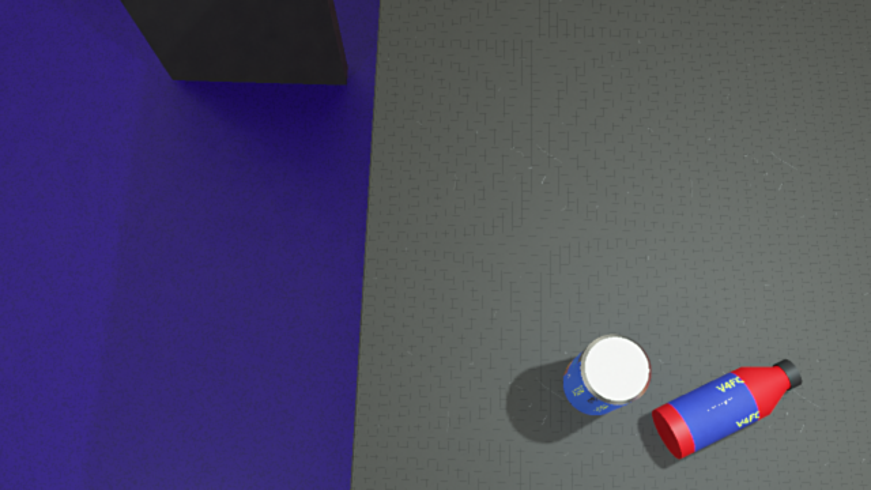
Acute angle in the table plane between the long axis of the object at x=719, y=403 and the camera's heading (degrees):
66
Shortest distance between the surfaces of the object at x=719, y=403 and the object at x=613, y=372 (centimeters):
2.9
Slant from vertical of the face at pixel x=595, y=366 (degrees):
90
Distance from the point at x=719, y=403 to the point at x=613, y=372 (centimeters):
13.8
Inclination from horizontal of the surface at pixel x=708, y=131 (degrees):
0
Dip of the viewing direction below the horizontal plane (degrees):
74
